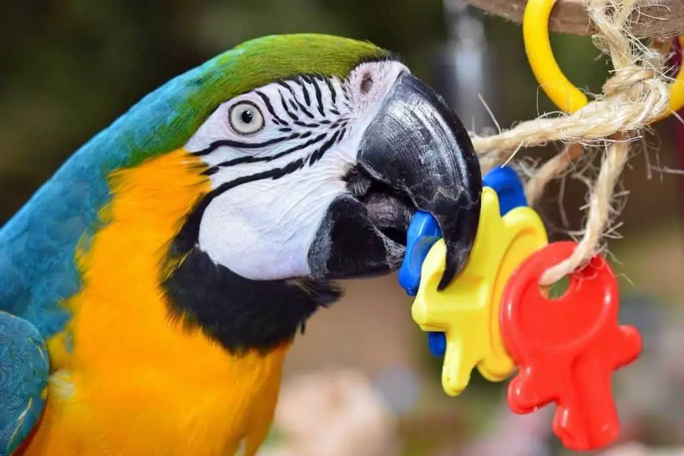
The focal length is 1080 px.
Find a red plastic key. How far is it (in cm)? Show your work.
Location: (566, 346)
Edge pixels: (550, 244), (585, 449)
Apparent span = √((585 - 550)² + (449 - 244)²) = 208 px
Real span ≈ 6.5 cm
Distance = focal length · real span / apparent span = 1080 · 6.5 / 208 = 33.8 cm
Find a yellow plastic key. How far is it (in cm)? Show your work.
Location: (477, 294)
Edge pixels: (446, 392), (495, 193)
Apparent span = √((495 - 446)² + (392 - 193)²) = 205 px
Real span ≈ 6.2 cm
Distance = focal length · real span / apparent span = 1080 · 6.2 / 205 = 32.7 cm
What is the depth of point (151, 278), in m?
0.367
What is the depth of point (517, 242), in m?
0.340
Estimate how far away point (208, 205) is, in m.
0.369
